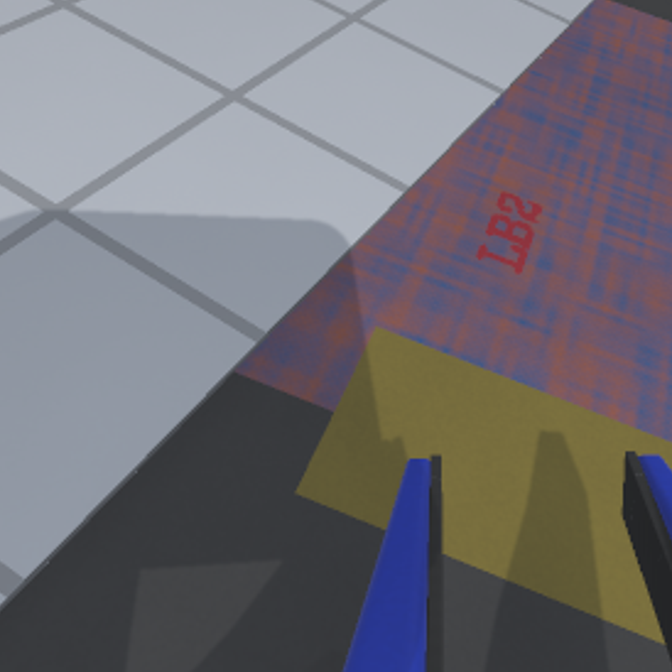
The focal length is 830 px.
Estimate the camera's range to point column 604, row 562.
Answer: Around 0.114 m.
Determine whether point column 47, row 57 is located at a distance greater than 0.25 m from the camera. (yes/no)
Answer: No.
In this picture, how far from the camera is point column 604, row 332?
Answer: Around 0.139 m.
How far away from the viewer does point column 643, row 589 sit?
Answer: Around 0.112 m.
camera to point column 496, row 376 distance pls
Answer: Around 0.130 m.
What depth does the camera see point column 521, row 364 at?
Answer: Around 0.133 m.
